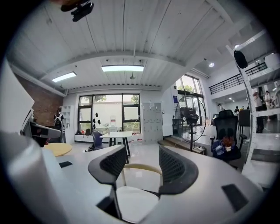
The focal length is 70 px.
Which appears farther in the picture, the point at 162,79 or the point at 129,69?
the point at 162,79

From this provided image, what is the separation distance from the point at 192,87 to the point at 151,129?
5.509 meters

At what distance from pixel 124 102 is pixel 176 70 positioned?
2.975 meters

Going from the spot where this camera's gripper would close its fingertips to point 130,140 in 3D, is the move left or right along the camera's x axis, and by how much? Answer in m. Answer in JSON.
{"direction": "left", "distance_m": 0.532}

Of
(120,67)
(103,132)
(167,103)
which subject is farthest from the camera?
(167,103)

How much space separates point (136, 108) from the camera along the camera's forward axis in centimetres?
371.5

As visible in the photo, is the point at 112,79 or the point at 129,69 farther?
the point at 112,79

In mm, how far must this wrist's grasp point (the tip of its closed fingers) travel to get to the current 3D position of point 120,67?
2130

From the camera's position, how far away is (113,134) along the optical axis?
1.531m

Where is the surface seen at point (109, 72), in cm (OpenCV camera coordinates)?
(-127.8, -155.8, 224.3)

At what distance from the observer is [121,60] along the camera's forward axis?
1.749m

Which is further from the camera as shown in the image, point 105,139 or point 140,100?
point 140,100

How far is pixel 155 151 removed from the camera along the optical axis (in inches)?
83.60

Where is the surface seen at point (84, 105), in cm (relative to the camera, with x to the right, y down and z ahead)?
(-333.7, -40.9, 311.5)

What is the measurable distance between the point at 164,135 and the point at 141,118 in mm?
1460

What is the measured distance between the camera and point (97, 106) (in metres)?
3.277

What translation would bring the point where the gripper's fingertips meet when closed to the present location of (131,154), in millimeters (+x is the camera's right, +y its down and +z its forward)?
(-352, 1333, 1835)

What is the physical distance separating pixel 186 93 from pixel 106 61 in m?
5.505

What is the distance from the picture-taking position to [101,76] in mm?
2370

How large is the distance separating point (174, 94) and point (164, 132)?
2.568m

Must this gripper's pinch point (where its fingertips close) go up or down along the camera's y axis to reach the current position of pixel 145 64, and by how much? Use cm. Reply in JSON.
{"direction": "up", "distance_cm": 171.4}

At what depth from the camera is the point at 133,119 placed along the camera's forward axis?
362.9 cm

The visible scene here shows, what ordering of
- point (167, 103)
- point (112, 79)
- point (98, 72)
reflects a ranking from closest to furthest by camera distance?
point (98, 72)
point (112, 79)
point (167, 103)

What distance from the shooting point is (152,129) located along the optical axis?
9.620ft

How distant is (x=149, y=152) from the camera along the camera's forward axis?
2.059m

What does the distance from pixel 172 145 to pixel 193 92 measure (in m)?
5.186

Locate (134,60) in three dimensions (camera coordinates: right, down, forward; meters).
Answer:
(-0.240, -1.663, 1.812)
